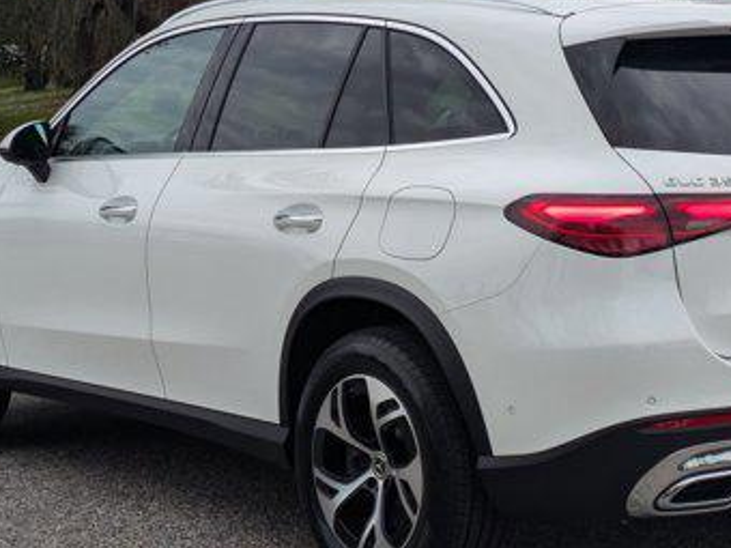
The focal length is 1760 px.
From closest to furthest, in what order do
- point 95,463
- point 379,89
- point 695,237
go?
point 695,237 < point 379,89 < point 95,463

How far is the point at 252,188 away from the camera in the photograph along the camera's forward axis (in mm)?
5444

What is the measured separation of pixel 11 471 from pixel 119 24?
21314 mm

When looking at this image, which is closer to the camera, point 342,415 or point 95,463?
point 342,415

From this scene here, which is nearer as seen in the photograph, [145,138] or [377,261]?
[377,261]

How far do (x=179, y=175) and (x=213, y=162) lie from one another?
172mm

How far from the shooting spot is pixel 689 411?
4357mm

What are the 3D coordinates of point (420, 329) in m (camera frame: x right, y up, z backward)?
(0.15, -0.15, -4.72)

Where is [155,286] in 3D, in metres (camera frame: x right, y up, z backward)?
(-0.69, -0.04, -5.82)

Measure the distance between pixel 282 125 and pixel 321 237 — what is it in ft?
1.86

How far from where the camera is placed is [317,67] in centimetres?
551

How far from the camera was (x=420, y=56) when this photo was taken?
16.9 feet

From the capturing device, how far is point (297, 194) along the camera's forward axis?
5.25m

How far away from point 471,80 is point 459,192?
1.32 ft

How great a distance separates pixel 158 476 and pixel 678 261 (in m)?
2.93

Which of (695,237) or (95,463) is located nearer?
(695,237)

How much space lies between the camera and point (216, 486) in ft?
21.5

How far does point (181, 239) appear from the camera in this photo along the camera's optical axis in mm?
5670

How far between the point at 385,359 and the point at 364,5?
1257 mm

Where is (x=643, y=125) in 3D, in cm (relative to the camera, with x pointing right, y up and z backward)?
(73, 39, -459)

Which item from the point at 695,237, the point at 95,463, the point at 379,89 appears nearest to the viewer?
the point at 695,237

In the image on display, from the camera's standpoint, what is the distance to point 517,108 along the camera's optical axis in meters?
4.75

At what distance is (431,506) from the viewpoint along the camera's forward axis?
4707 mm
